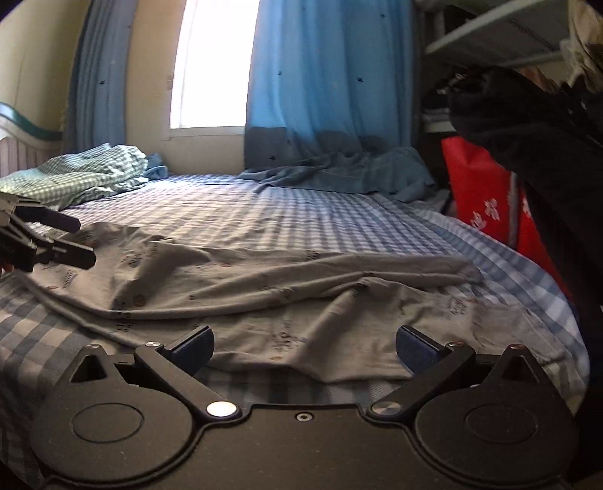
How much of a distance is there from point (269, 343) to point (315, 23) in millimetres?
1705

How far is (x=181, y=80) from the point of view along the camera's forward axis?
1.336 m

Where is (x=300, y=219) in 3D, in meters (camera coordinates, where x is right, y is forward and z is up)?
(-0.011, 0.653, 0.094)

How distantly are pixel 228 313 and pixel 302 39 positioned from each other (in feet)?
5.183

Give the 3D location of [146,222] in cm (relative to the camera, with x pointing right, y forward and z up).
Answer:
(-36.0, 56.7, 8.3)

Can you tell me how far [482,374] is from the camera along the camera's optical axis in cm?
7.2

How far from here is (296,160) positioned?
1494 millimetres

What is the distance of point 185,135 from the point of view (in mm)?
1419

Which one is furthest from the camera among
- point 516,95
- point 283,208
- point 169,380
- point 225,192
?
point 225,192

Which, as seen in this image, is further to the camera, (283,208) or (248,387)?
(283,208)

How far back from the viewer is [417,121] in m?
1.253

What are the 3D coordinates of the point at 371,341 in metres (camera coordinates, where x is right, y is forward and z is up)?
(0.061, 0.244, -0.074)

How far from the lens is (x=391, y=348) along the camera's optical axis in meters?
0.235

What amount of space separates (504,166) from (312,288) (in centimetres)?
42.2

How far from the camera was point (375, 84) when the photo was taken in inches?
51.92

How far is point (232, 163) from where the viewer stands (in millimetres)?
1487

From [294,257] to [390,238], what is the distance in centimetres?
26.6

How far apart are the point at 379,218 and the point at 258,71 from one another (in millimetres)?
1186

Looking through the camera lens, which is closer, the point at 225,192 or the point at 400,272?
the point at 400,272

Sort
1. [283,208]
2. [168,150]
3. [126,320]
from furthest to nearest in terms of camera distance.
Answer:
[168,150], [283,208], [126,320]

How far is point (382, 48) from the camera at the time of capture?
1.194 meters

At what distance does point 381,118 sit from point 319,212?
1.006m
